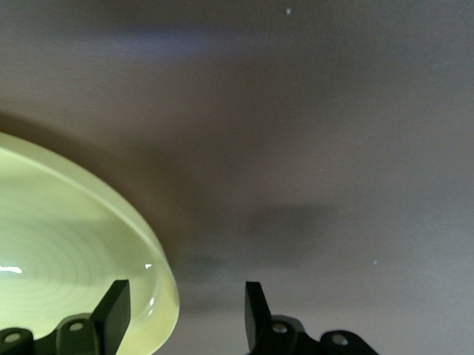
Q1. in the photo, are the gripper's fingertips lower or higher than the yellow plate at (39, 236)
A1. lower

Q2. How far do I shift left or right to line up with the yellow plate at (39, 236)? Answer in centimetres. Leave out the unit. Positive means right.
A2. -7.0

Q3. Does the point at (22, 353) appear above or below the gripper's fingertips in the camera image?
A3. below

